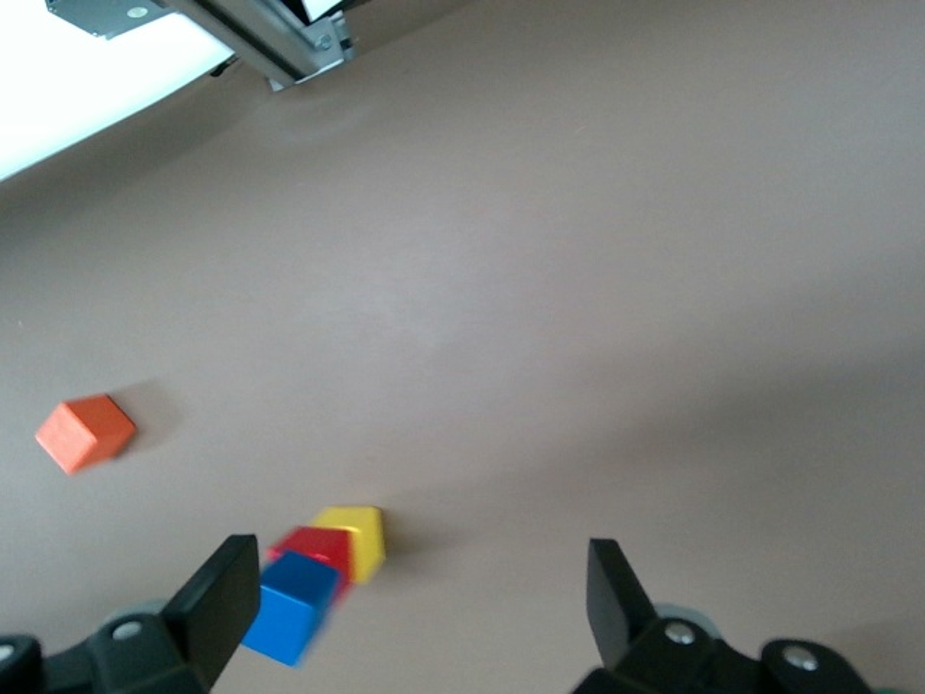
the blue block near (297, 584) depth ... 0.37 meters
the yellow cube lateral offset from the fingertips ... Left: 0.08 meters
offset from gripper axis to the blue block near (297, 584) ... Left: 0.10 meters, then down: 0.12 meters
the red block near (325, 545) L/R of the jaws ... Left
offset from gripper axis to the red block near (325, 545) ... Left: 0.09 meters, then down: 0.12 meters
